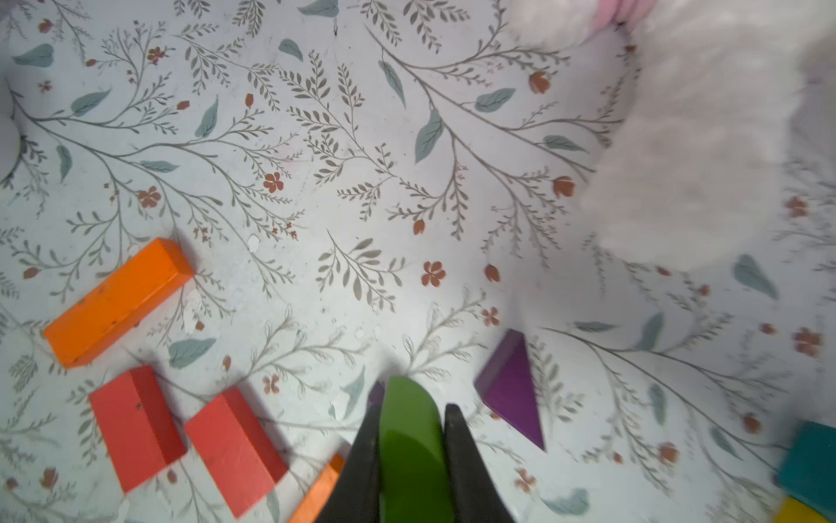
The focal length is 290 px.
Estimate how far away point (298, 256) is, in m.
0.201
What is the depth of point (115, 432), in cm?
17.5
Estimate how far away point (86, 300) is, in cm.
18.6
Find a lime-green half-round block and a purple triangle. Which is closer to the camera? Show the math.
Lime-green half-round block: at (416, 491), depth ~ 6.9 cm
Purple triangle: at (503, 382), depth ~ 15.7 cm
Compare the depths: 6.9 < 15.7
Closer: lime-green half-round block
